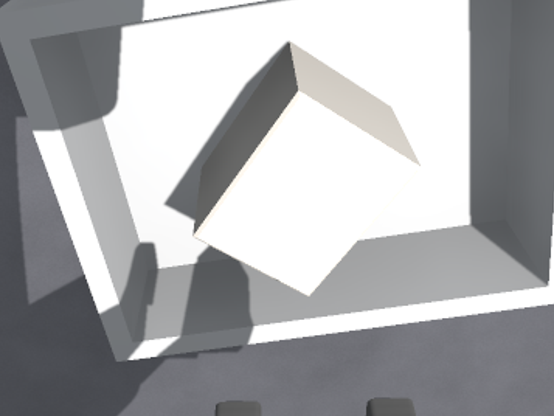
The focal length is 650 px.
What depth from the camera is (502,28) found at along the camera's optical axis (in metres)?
0.191

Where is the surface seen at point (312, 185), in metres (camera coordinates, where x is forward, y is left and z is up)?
(0.168, -0.009, 0.006)

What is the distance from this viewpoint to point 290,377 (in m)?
0.266

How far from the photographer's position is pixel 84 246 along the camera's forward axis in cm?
18.1

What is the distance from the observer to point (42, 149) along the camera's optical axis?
6.51 inches

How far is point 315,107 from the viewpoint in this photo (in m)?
0.157

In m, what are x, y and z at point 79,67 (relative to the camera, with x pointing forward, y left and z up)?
(0.185, 0.057, 0.040)

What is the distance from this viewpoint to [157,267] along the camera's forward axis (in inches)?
9.09

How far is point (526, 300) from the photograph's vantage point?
0.197 m

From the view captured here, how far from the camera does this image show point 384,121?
0.181 metres

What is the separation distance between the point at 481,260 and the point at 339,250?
57 mm
